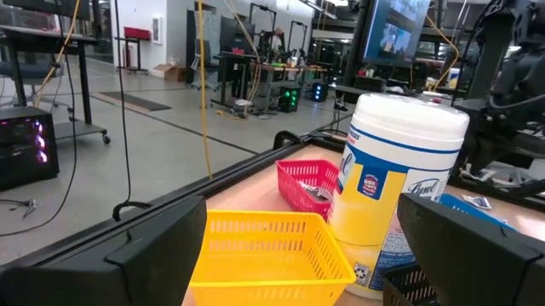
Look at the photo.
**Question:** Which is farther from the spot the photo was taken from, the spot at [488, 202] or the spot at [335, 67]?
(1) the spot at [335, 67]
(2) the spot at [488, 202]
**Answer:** (1) the spot at [335, 67]

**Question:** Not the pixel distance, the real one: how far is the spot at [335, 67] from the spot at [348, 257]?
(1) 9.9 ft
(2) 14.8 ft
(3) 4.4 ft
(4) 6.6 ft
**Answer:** (2) 14.8 ft

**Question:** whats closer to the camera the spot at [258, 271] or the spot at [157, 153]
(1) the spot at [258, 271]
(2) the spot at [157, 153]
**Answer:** (1) the spot at [258, 271]

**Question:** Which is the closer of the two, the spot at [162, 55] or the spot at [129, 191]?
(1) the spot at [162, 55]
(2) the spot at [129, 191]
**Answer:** (2) the spot at [129, 191]

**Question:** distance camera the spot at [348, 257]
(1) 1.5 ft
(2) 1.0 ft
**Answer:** (2) 1.0 ft

